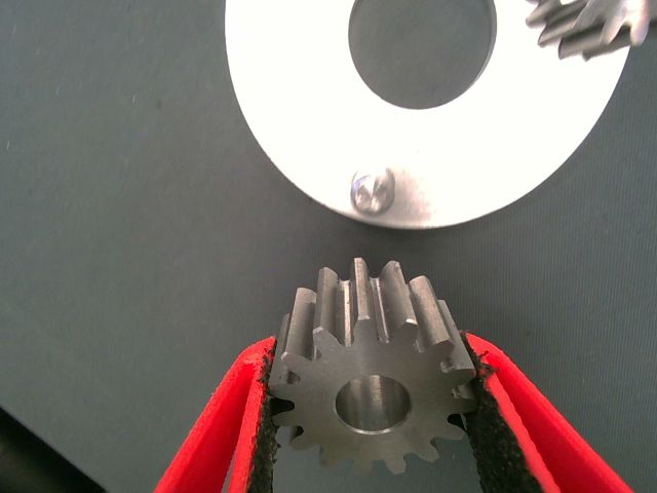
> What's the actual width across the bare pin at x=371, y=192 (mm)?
17 mm.
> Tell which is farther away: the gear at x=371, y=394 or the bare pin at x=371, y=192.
The bare pin.
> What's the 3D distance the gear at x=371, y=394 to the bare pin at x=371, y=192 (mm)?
84 mm.
